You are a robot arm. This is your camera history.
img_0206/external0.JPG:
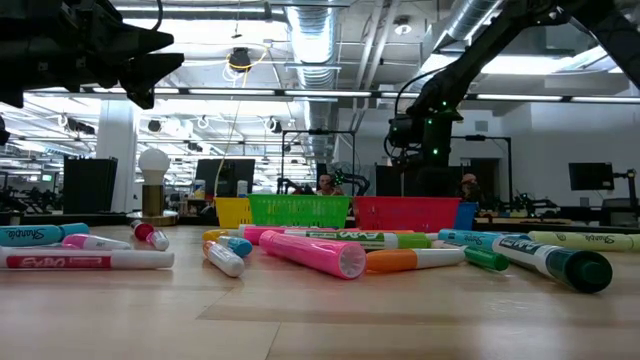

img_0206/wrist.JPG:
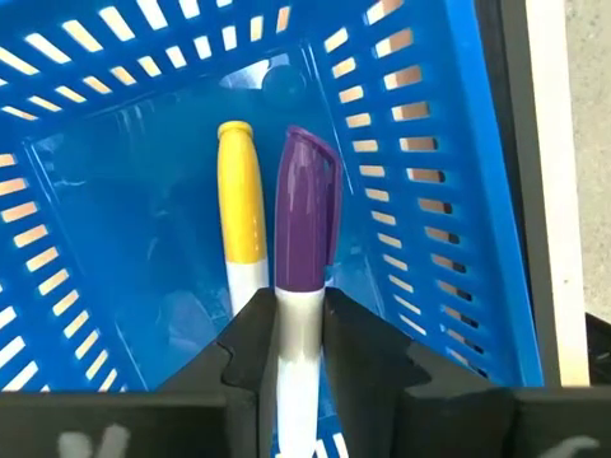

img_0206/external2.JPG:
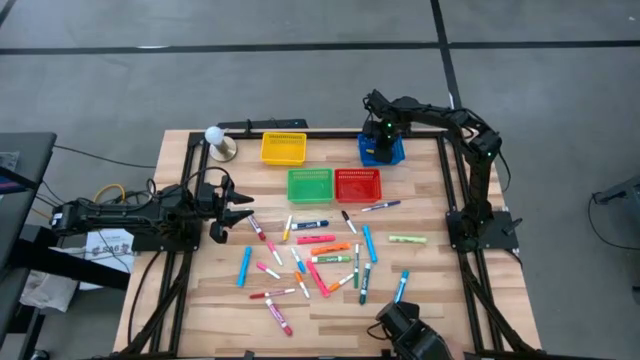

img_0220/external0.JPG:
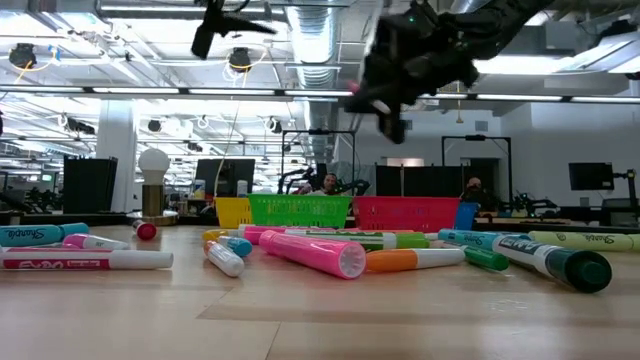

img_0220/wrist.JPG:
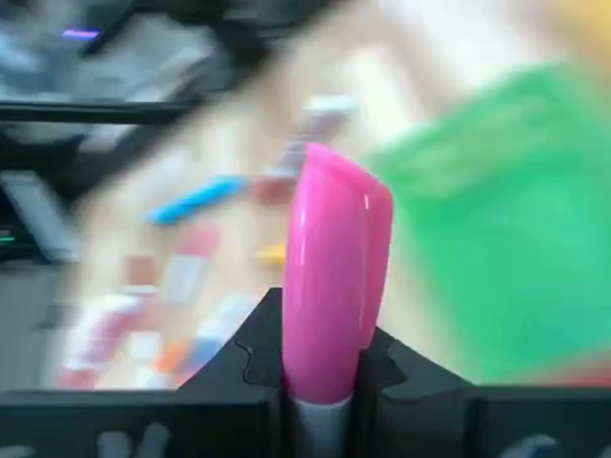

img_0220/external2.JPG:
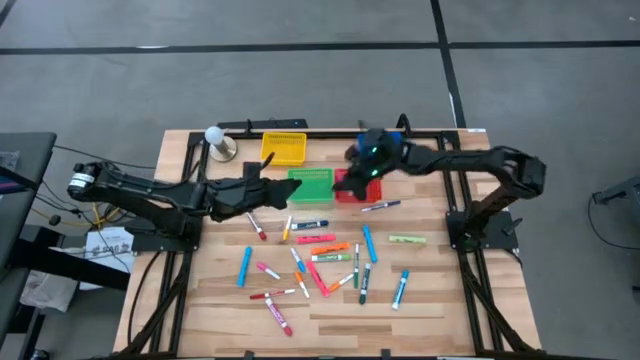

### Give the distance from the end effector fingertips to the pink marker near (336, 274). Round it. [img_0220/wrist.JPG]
2 in

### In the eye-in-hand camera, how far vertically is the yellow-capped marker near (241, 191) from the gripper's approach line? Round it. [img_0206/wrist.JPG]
up: 1 in

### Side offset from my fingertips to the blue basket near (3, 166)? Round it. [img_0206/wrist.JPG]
left: 3 in

